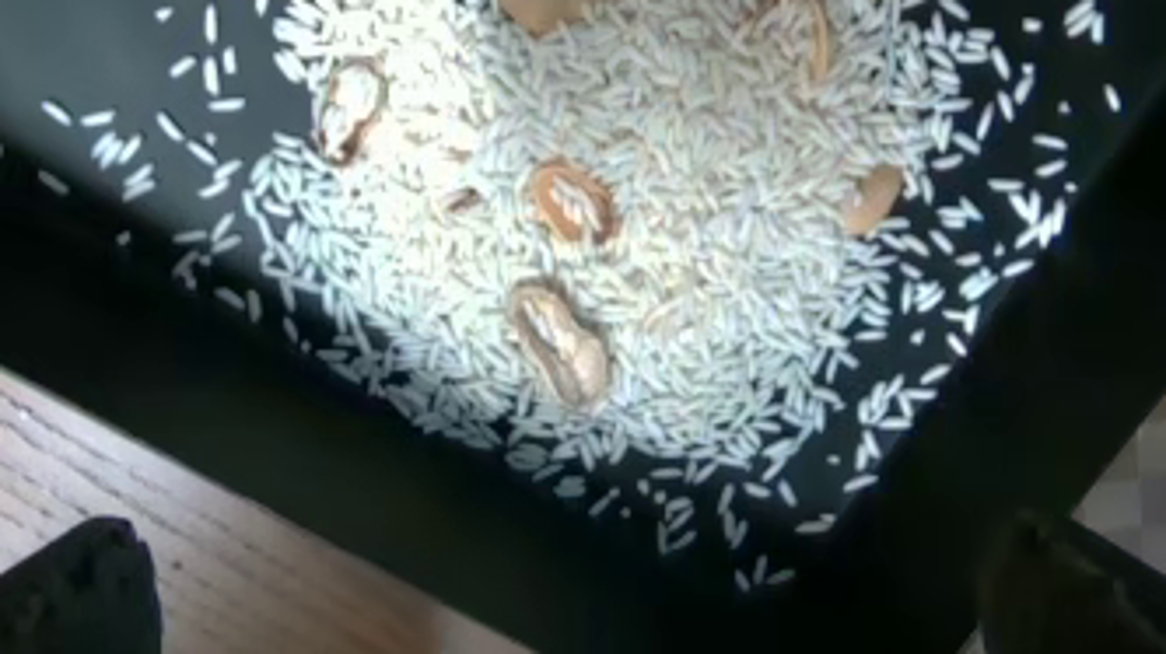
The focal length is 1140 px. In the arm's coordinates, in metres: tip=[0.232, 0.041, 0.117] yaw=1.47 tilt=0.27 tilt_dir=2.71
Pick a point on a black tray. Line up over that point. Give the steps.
Black tray: pixel (1115, 414)
Where the gripper would land: (500, 221)
Offset right in the image ≈ 0.107 m
Offset up in the image ≈ -0.029 m
Image right, in the arm's axes = (cos(yaw), sin(yaw)) = (cos(1.47), sin(1.47)) = (0.101, 0.995)
Image up, in the arm's axes = (-sin(yaw), cos(yaw)) = (-0.995, 0.101)
Move = offset right × image right + offset up × image up = 0.107 × (0.101, 0.995) + (-0.029) × (-0.995, 0.101) = (0.040, 0.104) m
New position = tip + move = (0.232, 0.041) + (0.040, 0.104) = (0.272, 0.145) m
Length of the move = √(0.040² + 0.104²) = 0.111 m
Already lined up (within 0.02 m)? 0.111 ≥ 0.02, so no
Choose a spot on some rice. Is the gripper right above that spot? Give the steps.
Rice: pixel (449, 320)
Where the gripper would land: (500, 221)
Offset right in the image ≈ -0.010 m
Offset up in the image ≈ -0.020 m
Image right, in the arm's axes = (cos(yaw), sin(yaw)) = (cos(1.47), sin(1.47)) = (0.101, 0.995)
Image up, in the arm's axes = (-sin(yaw), cos(yaw)) = (-0.995, 0.101)
Move = offset right × image right + offset up × image up = -0.010 × (0.101, 0.995) + (-0.020) × (-0.995, 0.101) = (0.019, -0.012) m
New position = tip + move = (0.232, 0.041) + (0.019, -0.012) = (0.251, 0.029) m
Length of the move = √(0.019² + (-0.012)²) = 0.022 m
Lined up (within 0.02 m)? 0.022 ≥ 0.02, so no
